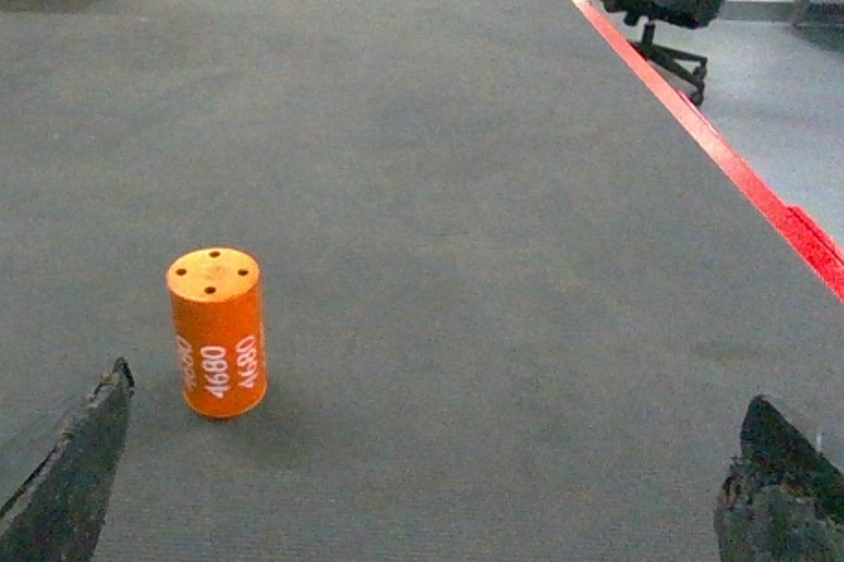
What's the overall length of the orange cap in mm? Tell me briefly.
That's around 91 mm.

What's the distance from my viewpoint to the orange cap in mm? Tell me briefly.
Roughly 363 mm.

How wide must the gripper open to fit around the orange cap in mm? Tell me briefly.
44 mm wide.

